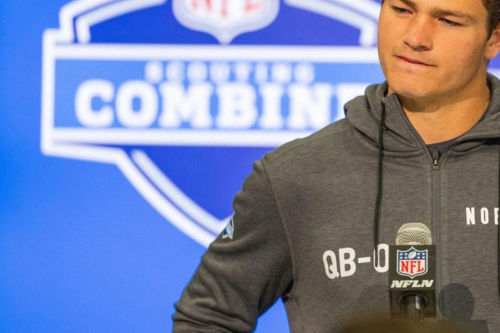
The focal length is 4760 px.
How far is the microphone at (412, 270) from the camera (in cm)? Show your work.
Edges: (411, 222), (412, 318)
Real size across the view ≈ 12.9 cm
Size in pixels = √((412 - 411)² + (318 - 222)²) = 96 px
Depth = focal length × real size / size in pixels = 4760 × 12.9 / 96 = 639.6 cm
